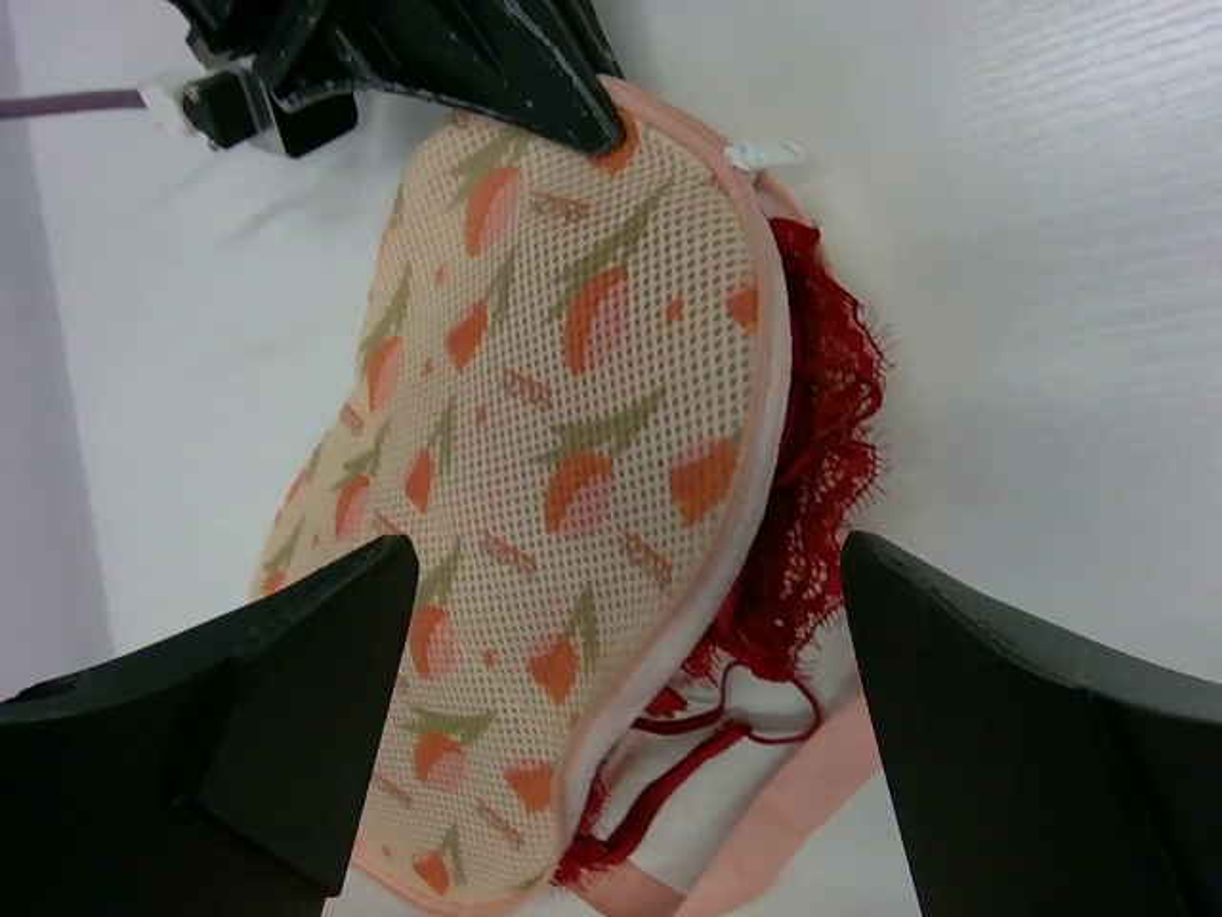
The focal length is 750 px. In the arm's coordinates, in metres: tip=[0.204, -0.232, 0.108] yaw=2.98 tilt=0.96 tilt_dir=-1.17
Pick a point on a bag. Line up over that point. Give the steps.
Bag: pixel (617, 392)
Spot straight below the gripper: (712, 529)
Error right in the image ≈ -0.032 m
Error up in the image ≈ 0.032 m
Image right, in the arm's axes = (cos(yaw), sin(yaw)) = (cos(2.98), sin(2.98)) = (-0.987, 0.161)
Image up, in the arm's axes = (-sin(yaw), cos(yaw)) = (-0.161, -0.987)
Move = error right · image right + error up · image up = -0.032 · (-0.987, 0.161) + 0.032 · (-0.161, -0.987) = (0.026, -0.037) m
Goal = tip + move = (0.204, -0.232) + (0.026, -0.037) = (0.230, -0.269) m
Length of the move = √(0.026² + (-0.037)²) = 0.045 m
Lined up before moving (within 0.02 m)? 0.045 ≥ 0.02, so no
